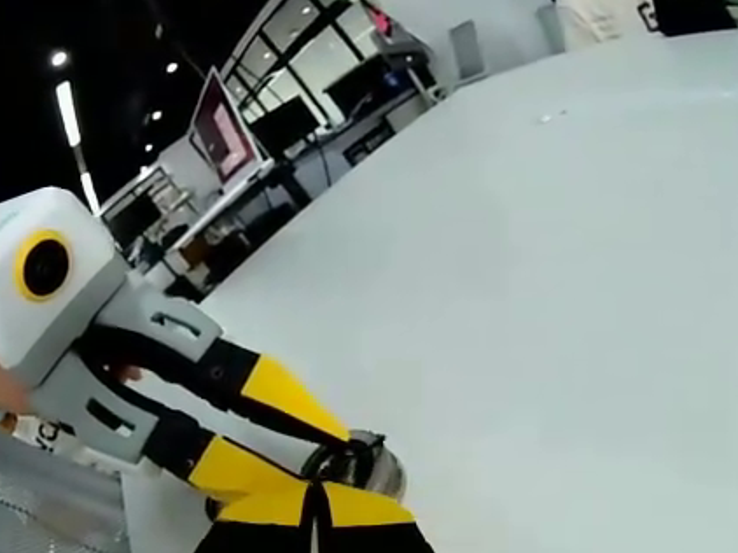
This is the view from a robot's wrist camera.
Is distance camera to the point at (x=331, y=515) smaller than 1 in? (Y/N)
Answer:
N
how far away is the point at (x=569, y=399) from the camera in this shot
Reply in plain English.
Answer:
In this image, the depth of the point at (x=569, y=399) is roughly 122 mm.
